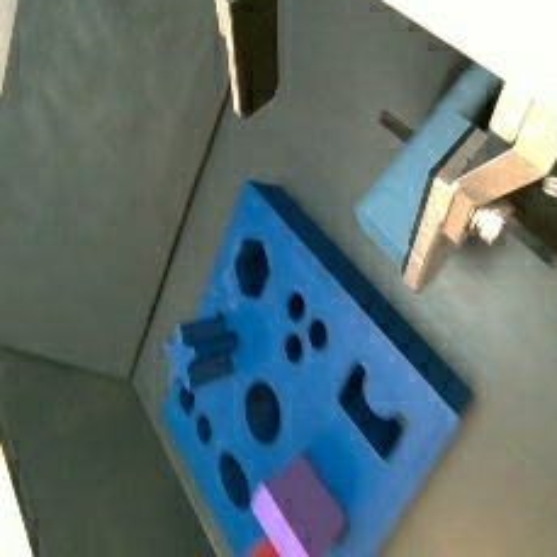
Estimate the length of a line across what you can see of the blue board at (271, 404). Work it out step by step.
Real size ≈ 23.9 cm
Edge pixels: (195, 476), (382, 301)
Apparent size = √((382 - 195)² + (476 - 301)²) = 256 px
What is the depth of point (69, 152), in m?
0.423
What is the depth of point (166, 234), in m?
0.473
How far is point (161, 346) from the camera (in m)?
0.504
